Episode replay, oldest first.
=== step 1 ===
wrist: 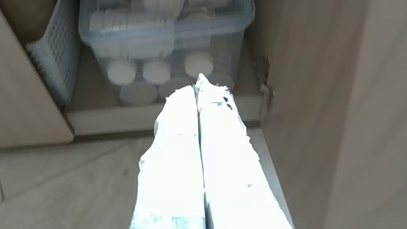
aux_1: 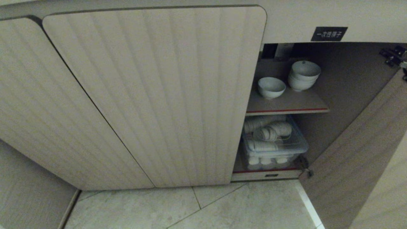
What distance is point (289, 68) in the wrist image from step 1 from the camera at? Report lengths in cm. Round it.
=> 57
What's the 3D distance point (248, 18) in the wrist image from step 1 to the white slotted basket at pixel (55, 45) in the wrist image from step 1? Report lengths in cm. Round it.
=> 38
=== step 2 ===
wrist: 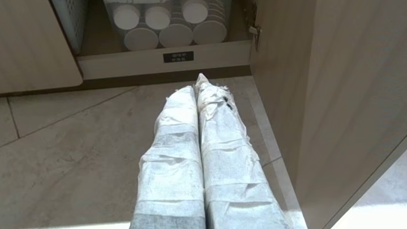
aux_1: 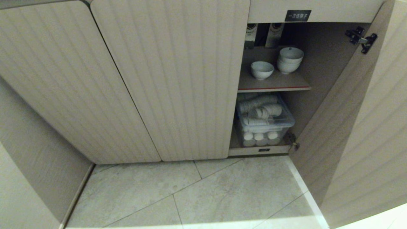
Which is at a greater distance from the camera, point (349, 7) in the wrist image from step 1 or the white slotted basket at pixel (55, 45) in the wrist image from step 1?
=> white slotted basket at pixel (55, 45) in the wrist image from step 1
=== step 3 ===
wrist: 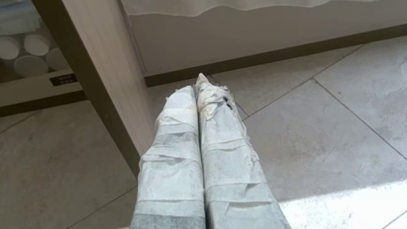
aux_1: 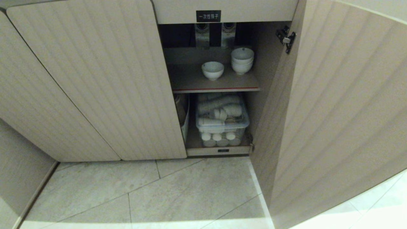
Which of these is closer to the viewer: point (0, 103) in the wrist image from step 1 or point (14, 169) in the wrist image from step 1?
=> point (0, 103) in the wrist image from step 1
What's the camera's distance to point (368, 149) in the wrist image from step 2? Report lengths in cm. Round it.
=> 44
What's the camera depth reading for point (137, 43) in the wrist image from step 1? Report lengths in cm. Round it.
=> 62
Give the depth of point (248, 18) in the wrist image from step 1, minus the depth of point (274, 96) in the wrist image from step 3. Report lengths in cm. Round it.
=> -28
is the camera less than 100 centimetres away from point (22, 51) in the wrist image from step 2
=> Yes
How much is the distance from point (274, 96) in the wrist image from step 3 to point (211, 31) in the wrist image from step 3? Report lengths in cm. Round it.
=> 22
